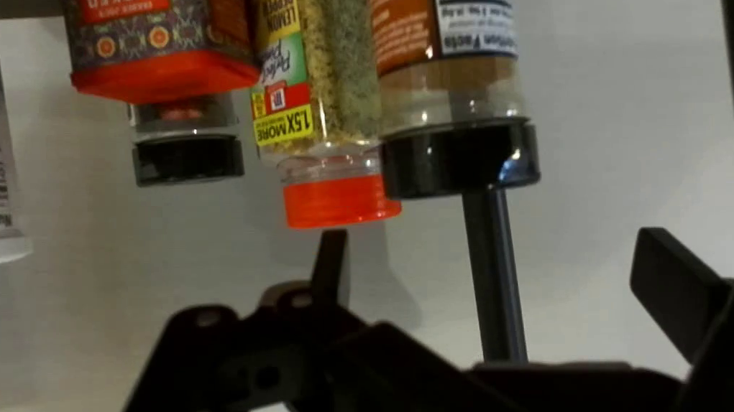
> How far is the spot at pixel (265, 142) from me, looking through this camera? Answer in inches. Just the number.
9.6
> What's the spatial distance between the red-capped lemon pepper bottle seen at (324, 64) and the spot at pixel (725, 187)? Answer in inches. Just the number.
19.3
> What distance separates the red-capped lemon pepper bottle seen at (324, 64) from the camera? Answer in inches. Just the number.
8.6
